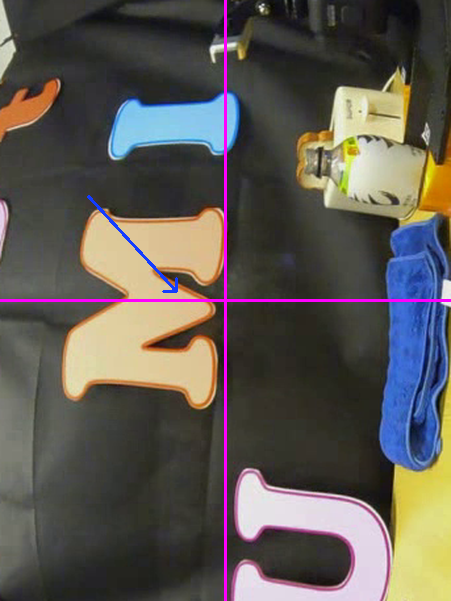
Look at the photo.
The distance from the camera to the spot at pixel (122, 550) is 63.6 cm.
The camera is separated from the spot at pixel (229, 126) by 71.6 cm.
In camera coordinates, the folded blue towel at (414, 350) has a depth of 46.8 cm.
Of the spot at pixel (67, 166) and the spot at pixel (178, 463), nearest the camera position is the spot at pixel (178, 463).
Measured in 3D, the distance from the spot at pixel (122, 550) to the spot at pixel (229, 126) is 77.8 cm.
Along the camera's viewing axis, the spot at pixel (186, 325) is 67.7 cm out.
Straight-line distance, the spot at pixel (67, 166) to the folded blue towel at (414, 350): 80.2 cm.
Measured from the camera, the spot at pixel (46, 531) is 66.5 cm away.
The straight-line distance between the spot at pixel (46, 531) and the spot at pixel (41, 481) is 10.0 cm.
